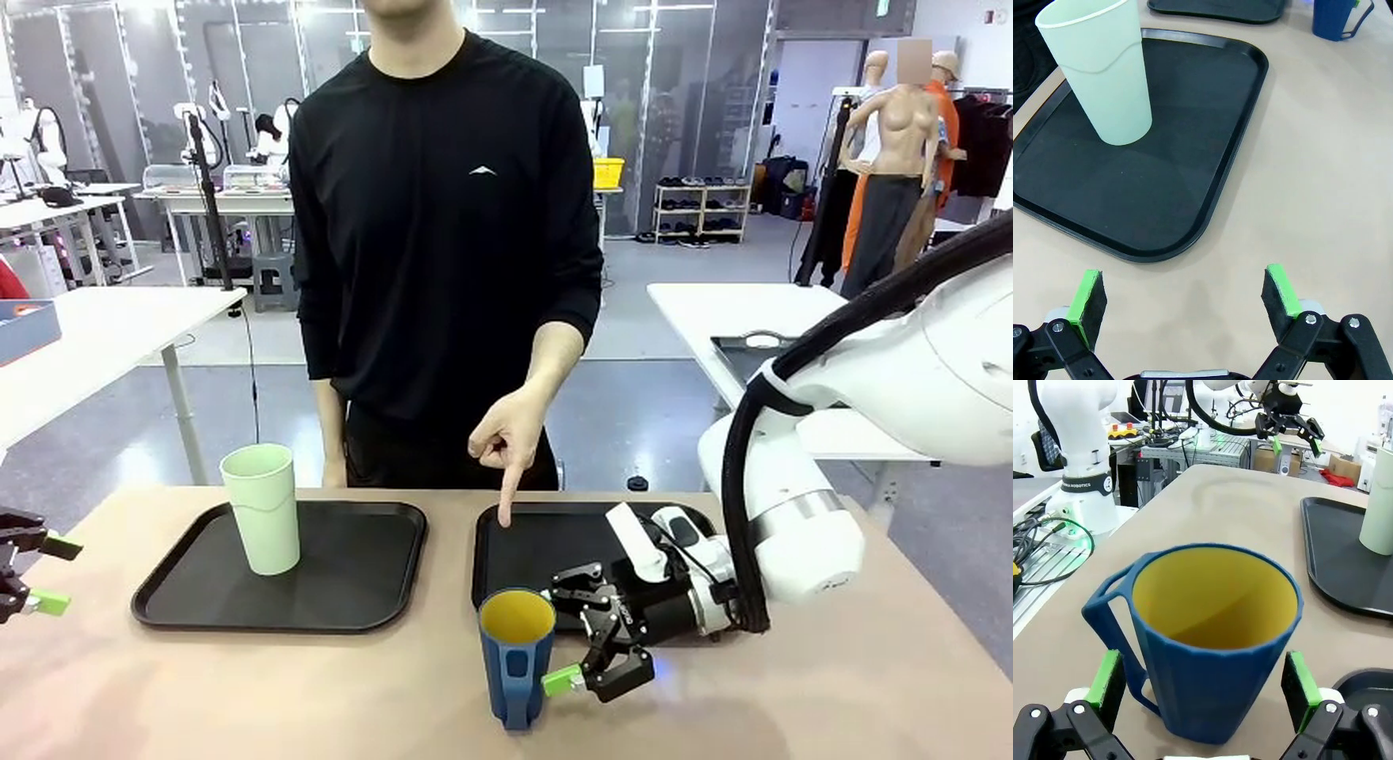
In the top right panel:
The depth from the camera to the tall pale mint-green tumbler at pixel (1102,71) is 21.5 cm.
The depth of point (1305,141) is 30.9 cm.
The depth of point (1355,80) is 36.7 cm.
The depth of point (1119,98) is 24.9 cm.
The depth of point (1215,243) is 25.3 cm.
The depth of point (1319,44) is 41.3 cm.
